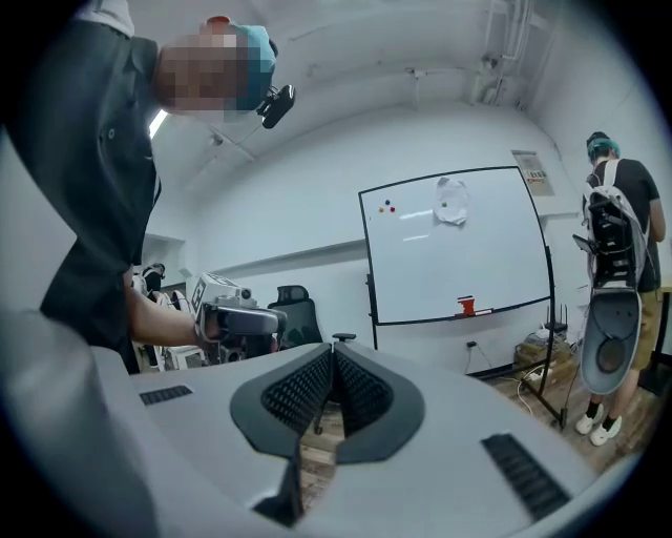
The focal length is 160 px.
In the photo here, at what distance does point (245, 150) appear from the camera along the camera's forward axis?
184.7 centimetres

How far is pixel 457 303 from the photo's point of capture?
2.600ft

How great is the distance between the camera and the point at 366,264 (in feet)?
4.87

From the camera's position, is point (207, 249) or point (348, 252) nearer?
point (348, 252)

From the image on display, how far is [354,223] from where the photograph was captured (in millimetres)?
1507

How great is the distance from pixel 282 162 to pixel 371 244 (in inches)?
70.53

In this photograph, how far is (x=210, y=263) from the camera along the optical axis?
81.75 inches

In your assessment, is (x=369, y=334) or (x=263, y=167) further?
(x=263, y=167)

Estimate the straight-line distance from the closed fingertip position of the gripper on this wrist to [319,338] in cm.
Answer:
158.3

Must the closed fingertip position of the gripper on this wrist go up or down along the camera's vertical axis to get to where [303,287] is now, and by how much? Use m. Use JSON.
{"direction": "down", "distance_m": 0.155}

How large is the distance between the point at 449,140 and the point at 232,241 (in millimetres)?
3009

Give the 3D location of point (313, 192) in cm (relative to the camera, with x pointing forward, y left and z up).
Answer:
(166.5, 25.3, 83.4)

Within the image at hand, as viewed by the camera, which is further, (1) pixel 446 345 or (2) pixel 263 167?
(2) pixel 263 167

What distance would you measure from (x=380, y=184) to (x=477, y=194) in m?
0.91

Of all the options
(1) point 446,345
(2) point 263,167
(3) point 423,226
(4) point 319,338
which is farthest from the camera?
(2) point 263,167

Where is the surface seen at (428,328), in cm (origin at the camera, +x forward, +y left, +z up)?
(123.0, -81.5, -53.4)

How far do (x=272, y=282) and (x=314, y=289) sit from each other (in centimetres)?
54.4

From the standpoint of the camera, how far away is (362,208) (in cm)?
105.0

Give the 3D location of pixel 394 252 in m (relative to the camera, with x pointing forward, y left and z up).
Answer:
(0.954, -0.363, 0.093)

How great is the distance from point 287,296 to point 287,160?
1.77 meters

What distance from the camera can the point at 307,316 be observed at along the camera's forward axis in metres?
1.51

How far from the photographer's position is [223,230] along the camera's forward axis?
80.91 inches

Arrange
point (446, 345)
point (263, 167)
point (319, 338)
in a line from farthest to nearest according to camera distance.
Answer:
point (263, 167)
point (319, 338)
point (446, 345)

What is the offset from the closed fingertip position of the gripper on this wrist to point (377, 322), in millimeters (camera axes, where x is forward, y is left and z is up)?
(841, -266, -288)

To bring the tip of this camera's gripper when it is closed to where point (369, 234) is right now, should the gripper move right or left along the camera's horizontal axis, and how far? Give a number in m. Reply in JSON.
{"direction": "right", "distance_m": 0.224}

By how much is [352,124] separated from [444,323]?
2482mm

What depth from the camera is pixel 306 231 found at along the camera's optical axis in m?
1.65
